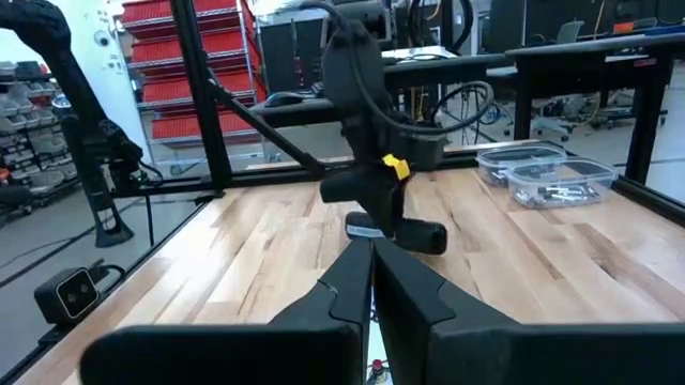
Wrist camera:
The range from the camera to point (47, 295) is 36.6 centimetres.
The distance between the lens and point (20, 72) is 328.3 centimetres.
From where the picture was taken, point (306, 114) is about 107.4 centimetres away.
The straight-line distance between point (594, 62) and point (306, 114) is 87.8 centimetres.
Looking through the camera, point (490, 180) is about 64.8 centimetres away.
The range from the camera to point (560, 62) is 109.3 centimetres.
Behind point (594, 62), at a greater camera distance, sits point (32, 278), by 101.2 centimetres.
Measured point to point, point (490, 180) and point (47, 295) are 66.9 centimetres apart.
